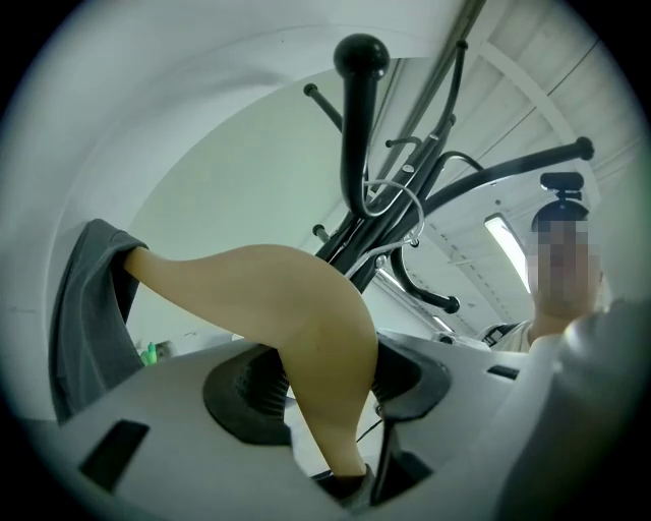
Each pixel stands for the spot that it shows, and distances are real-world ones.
d(the spot at (256, 262), the spot at (395, 254))	12.3 cm
d(the spot at (463, 230), the spot at (248, 261))	239.0 cm
d(the spot at (354, 320), the spot at (271, 342))	4.2 cm
z offset the spot at (292, 134) from the spot at (256, 262)	42.6 cm
the spot at (463, 230) camera range	158.7 cm
farther target (the spot at (248, 261), the spot at (395, 254))	the spot at (395, 254)
the spot at (354, 320) camera distance	7.1 cm
the spot at (271, 342) depth value	6.6 cm
